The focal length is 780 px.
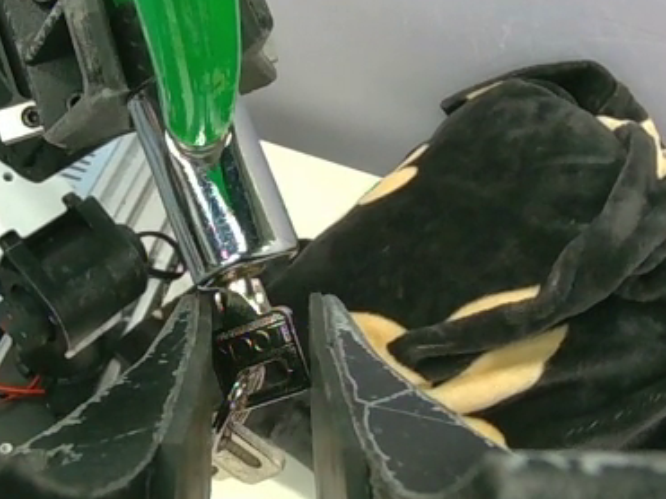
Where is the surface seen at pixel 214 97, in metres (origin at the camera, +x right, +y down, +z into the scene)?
(-0.017, -0.021, 0.108)

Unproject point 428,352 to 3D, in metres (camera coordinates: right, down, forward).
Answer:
(0.055, 0.060, 0.462)

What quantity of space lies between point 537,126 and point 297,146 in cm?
29.3

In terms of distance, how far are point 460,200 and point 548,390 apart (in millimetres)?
139

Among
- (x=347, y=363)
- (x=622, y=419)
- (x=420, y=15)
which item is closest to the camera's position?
(x=347, y=363)

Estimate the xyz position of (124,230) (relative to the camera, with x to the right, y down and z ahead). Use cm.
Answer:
(-13.2, -1.2, 48.1)

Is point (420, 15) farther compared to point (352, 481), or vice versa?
point (420, 15)

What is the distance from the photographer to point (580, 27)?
636 mm

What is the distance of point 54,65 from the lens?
0.624ft

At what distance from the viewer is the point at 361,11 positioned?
66.3cm

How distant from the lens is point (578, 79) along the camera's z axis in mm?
636

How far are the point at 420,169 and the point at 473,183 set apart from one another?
4.5 cm

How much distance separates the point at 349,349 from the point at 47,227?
378 mm

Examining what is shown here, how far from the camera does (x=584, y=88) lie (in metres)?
0.63

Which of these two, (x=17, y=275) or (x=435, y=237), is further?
(x=435, y=237)

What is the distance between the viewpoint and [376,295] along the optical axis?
0.50 m

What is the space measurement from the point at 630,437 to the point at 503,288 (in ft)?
0.35

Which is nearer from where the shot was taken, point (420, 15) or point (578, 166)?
point (578, 166)

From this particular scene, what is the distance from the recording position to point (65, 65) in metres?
0.19

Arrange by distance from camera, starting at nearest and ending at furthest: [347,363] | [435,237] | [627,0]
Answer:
[347,363]
[435,237]
[627,0]

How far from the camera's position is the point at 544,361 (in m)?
0.45

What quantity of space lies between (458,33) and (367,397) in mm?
609

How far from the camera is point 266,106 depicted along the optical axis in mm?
765
